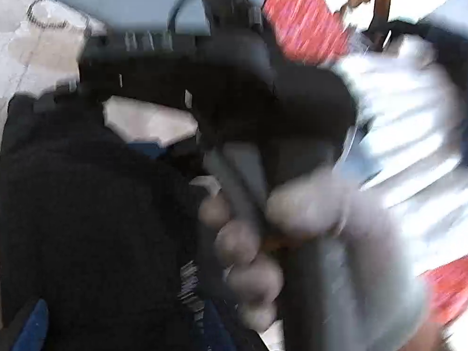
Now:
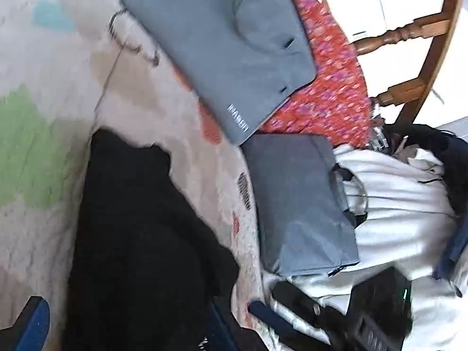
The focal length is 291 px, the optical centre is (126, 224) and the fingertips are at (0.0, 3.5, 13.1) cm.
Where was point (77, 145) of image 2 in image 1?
out of view
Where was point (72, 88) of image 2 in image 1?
out of view
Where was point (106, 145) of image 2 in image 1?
[15, 109]
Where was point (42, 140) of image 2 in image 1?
out of view
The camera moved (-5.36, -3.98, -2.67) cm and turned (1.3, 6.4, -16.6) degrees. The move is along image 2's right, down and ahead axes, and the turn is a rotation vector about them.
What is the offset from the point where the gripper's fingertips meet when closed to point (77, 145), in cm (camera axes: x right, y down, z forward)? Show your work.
In image 1: out of view, so can't triangulate
Depth ≈ 20.9 cm
Right of the camera ≈ -3.7 cm
Down from the camera ≈ -5.9 cm
From the fingertips = (right, down, depth) - fingertips = (-3.7, -5.9, 20.9) - (0.0, 3.5, 13.1) = (-3.7, -9.4, 7.8) cm
Is that point where the fingertips would close? no
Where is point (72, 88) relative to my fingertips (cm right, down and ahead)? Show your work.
In image 1: out of view, so can't triangulate
Depth ≈ 22.1 cm
Right of the camera ≈ -4.6 cm
Down from the camera ≈ -11.4 cm
From the fingertips = (right, down, depth) - fingertips = (-4.6, -11.4, 22.1) - (0.0, 3.5, 13.1) = (-4.6, -14.9, 9.0) cm
Is that point where the fingertips would close? no
